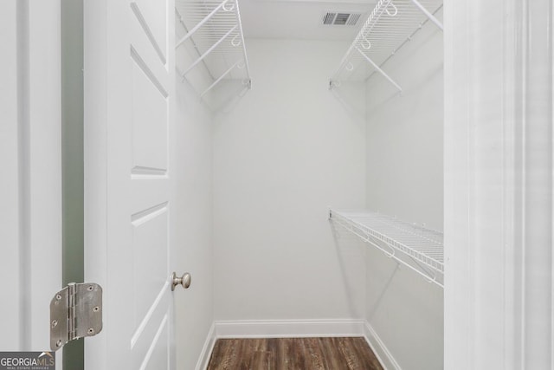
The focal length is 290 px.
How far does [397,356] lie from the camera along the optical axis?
1.87m

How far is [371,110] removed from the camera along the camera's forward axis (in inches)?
92.8

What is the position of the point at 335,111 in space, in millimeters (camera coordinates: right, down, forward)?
(489, -615, 2457)

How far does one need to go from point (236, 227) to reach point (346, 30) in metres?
1.78

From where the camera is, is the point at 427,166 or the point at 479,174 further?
the point at 427,166

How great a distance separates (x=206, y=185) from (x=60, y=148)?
175 cm

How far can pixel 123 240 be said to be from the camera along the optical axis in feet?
1.86

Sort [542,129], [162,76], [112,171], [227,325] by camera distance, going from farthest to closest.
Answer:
1. [227,325]
2. [162,76]
3. [112,171]
4. [542,129]

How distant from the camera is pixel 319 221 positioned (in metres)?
2.46

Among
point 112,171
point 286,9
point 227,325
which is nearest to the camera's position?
point 112,171

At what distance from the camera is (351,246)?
246 centimetres

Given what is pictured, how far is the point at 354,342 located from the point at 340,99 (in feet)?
6.45

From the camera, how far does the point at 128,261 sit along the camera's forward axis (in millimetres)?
596

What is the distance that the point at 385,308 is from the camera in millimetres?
2072

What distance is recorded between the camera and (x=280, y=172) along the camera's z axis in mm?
2453

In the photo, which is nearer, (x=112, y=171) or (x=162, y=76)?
(x=112, y=171)

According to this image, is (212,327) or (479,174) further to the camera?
(212,327)

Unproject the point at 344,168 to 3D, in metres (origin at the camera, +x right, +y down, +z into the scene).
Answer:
(0.56, -0.14, 2.47)

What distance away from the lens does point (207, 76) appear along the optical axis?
7.18ft

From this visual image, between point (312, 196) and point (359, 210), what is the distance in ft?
1.35

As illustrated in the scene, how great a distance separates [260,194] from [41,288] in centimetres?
208

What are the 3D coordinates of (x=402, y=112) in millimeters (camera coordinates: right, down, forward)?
(793, -461, 1862)

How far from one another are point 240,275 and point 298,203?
77 cm
